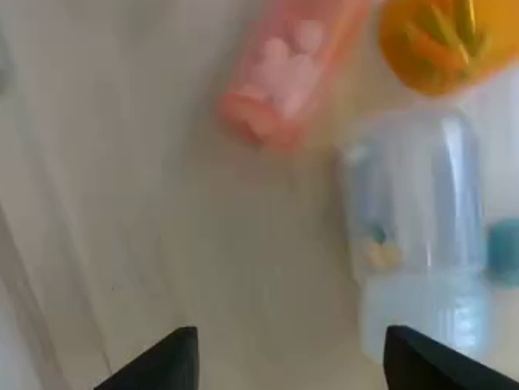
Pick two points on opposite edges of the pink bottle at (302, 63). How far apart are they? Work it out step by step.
Physical span ≈ 2.6 cm
Edge pixels: (252, 36), (330, 79)
Apparent span = √((330 − 252)² + (79 − 36)²) = 89 px
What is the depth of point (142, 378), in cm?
7.8
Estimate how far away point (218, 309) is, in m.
0.134
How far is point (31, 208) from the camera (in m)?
0.254
